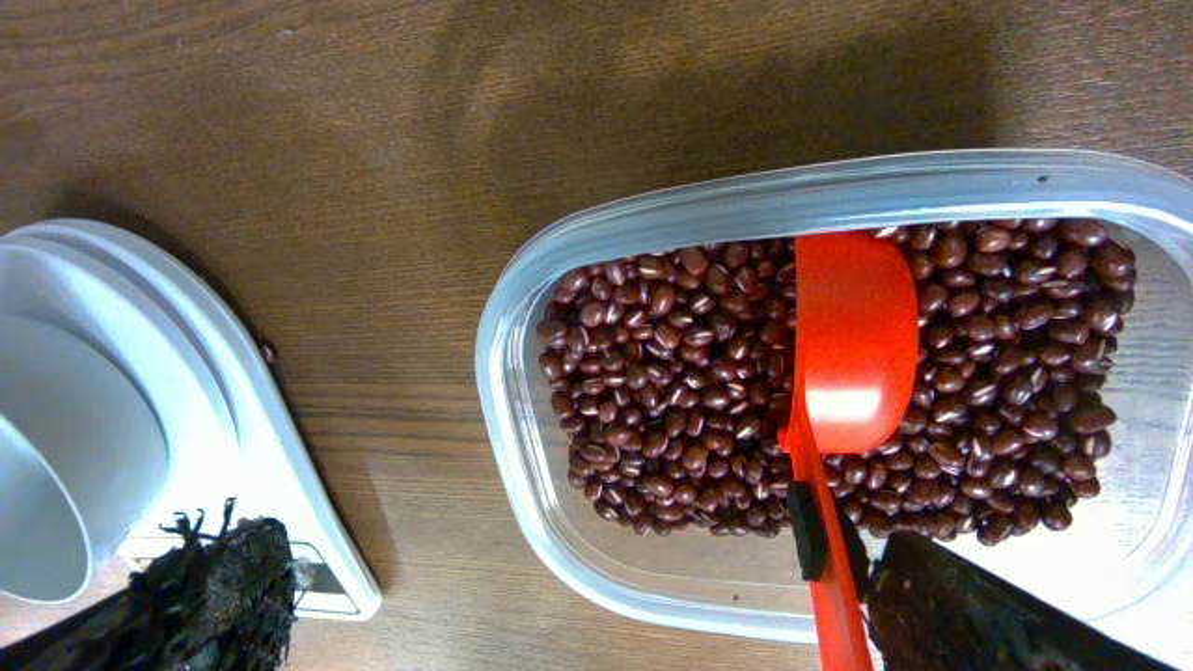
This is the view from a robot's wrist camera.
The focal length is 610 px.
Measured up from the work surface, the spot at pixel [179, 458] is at 4 cm.
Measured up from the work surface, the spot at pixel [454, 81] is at 0 cm.
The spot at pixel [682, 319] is 5 cm above the work surface.
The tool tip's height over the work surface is 13 cm.
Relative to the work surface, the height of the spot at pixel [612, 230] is 7 cm.
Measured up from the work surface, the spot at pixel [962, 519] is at 5 cm.
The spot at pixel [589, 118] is 0 cm above the work surface.
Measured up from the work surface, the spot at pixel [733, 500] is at 5 cm.
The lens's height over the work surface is 19 cm.
